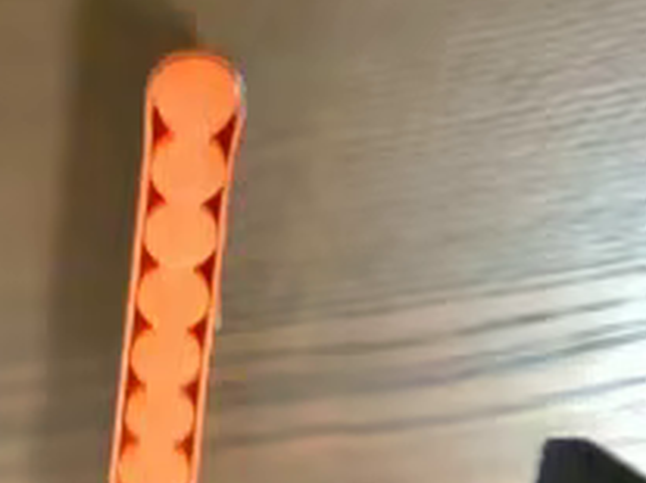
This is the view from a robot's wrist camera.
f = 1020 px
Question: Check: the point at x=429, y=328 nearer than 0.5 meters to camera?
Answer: yes

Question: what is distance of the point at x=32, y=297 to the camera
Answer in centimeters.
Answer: ~20.4 centimeters

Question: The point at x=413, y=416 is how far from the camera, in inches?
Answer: ~8.9 inches

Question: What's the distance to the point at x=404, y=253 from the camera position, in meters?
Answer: ~0.209 meters

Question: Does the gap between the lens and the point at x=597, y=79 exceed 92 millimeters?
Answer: yes

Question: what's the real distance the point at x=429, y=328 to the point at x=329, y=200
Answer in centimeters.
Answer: ~3.5 centimeters

